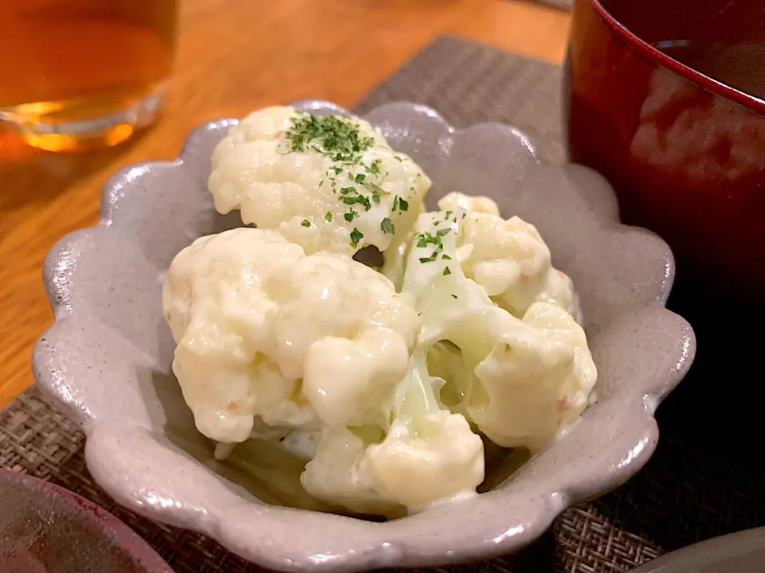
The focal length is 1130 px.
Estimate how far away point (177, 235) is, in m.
0.25
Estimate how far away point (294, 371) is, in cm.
20.6
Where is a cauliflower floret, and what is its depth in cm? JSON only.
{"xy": [282, 335], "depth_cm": 20.4}
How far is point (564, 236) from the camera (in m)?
0.25
